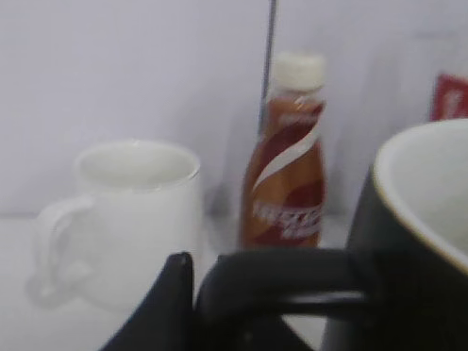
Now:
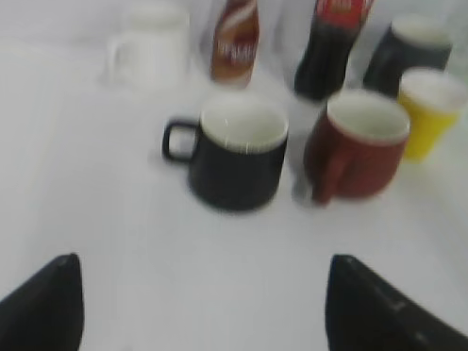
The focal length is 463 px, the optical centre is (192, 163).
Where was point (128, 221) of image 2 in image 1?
out of view
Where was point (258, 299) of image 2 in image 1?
out of view
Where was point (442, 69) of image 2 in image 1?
out of view
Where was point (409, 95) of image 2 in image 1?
out of view
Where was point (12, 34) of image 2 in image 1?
out of view
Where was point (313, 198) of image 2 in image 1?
out of view
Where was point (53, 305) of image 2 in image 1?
on the gripper
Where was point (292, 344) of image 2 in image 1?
out of view
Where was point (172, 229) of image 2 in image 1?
out of view
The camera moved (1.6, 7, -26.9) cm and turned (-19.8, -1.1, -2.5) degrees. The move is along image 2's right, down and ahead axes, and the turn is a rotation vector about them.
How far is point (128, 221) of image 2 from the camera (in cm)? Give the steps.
Match in image 1: out of view, so can't triangulate
Depth by eye ~ 42.4 cm
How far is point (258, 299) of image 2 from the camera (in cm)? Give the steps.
Match in image 1: out of view, so can't triangulate
Depth by eye ~ 37.5 cm
